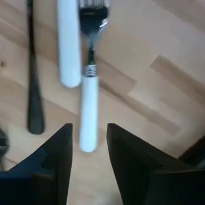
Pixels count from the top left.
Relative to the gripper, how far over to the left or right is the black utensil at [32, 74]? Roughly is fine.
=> left 0.05 meters
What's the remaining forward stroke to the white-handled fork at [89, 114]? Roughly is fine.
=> 0.07 meters
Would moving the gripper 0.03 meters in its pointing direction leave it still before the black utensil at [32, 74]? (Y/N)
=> Y
